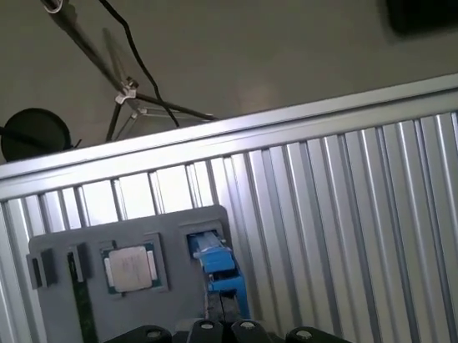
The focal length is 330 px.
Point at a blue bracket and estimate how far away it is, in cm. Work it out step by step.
Position in the image: (218, 262)
Edges: (207, 282), (238, 267)
Size in pixels = √((238 - 207)² + (282 - 267)²) = 34 px
Actual size ≈ 2.0 cm
Distance = focal length × actual size / size in pixels = 330 × 2.0 / 34 = 19.4 cm
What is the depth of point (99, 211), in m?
0.341
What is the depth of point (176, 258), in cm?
33.3
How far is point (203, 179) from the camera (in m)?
0.341
